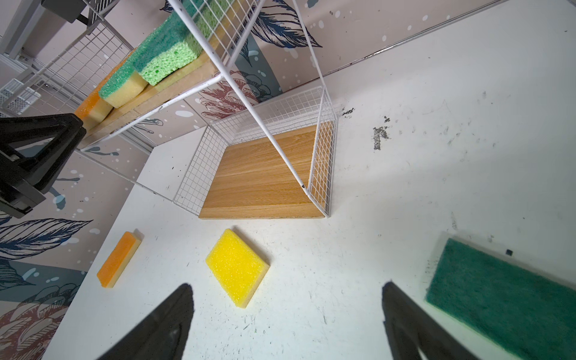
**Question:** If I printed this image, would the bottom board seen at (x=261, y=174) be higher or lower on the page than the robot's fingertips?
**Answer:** higher

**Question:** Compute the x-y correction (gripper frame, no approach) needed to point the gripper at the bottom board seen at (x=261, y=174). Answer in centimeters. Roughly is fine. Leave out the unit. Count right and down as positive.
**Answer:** -5, 10

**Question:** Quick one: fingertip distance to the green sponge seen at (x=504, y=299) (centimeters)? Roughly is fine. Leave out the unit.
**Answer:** 22

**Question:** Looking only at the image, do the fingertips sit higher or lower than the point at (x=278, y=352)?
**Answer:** higher

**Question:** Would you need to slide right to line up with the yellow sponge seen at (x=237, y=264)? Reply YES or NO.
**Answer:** NO

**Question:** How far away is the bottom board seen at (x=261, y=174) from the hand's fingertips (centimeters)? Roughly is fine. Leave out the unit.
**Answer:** 33

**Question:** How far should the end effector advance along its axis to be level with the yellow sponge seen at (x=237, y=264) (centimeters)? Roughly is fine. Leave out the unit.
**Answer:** 18

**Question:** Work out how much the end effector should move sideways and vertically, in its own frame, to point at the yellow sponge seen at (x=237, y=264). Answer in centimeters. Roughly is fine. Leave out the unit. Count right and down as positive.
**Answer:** -8, 18

